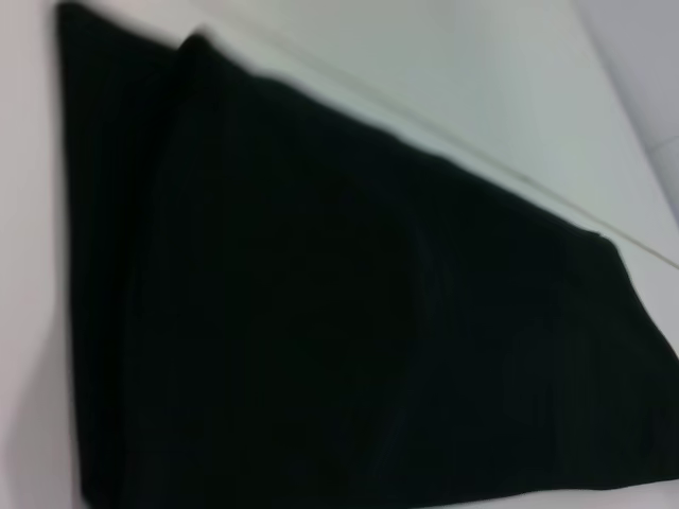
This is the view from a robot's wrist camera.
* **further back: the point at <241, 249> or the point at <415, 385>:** point at <415, 385>
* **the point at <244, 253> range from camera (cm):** 26.6
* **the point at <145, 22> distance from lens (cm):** 29.1
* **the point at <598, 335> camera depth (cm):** 51.1
